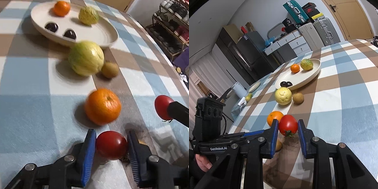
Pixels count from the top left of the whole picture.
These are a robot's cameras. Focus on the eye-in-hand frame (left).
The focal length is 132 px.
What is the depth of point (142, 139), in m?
0.179
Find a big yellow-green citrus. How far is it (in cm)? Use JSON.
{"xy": [86, 58], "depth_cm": 15.7}
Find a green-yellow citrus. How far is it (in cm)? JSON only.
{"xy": [88, 15], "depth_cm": 25.9}
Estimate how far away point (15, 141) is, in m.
0.097
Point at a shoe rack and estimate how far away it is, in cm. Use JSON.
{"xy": [179, 21], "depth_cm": 136.5}
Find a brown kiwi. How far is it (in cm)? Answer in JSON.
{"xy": [109, 69], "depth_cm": 19.9}
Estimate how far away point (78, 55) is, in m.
0.156
